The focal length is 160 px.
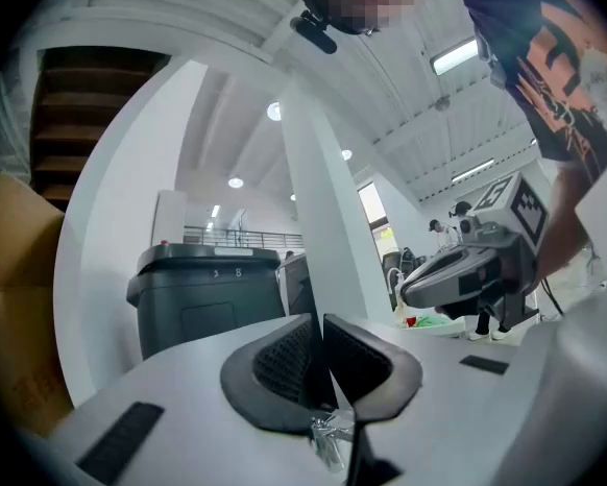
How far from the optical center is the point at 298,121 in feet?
2.288

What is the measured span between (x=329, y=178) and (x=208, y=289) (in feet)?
1.847

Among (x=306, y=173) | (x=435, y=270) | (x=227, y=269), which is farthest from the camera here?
(x=306, y=173)

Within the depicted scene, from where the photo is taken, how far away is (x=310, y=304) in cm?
83.7

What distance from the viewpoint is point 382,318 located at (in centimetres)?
49.0

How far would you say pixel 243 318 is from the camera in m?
0.466

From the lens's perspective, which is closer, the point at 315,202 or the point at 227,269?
the point at 227,269

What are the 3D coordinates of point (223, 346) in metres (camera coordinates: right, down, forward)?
(-0.039, 0.050, 0.065)

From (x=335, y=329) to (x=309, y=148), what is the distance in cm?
73.7

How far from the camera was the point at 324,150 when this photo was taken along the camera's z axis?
0.620m

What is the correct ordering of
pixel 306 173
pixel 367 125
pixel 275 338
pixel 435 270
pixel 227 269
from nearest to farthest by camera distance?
pixel 275 338 < pixel 435 270 < pixel 227 269 < pixel 306 173 < pixel 367 125

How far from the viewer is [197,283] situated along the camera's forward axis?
41.3 centimetres

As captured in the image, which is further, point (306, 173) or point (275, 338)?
point (306, 173)

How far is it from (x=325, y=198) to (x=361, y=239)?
0.684 ft

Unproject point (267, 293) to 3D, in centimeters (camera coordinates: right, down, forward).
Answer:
(-13.7, 19.2, 58.0)

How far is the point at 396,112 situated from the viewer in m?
1.562

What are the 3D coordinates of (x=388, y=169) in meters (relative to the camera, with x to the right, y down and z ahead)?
(1.592, -1.390, 2.551)

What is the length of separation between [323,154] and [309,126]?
20.2cm

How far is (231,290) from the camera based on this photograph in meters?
0.477

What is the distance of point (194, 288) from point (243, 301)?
6.28 inches

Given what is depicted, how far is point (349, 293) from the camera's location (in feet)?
1.733

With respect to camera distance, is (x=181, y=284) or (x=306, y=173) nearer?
(x=181, y=284)

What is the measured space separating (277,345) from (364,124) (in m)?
2.519
